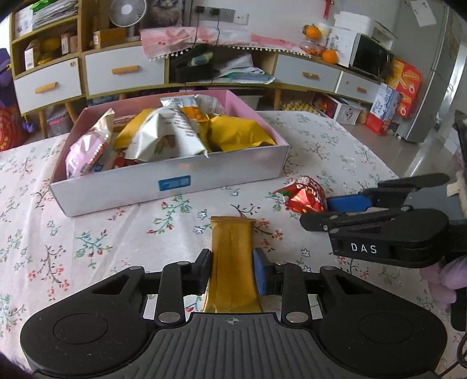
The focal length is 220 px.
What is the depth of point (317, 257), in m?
0.185
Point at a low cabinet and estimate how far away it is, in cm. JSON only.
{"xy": [122, 69], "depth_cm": 70.6}
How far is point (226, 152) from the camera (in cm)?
20.0
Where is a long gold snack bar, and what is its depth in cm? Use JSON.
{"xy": [232, 256], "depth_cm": 15.0}
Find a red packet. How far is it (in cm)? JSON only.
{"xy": [303, 195], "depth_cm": 20.1}
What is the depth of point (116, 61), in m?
0.672
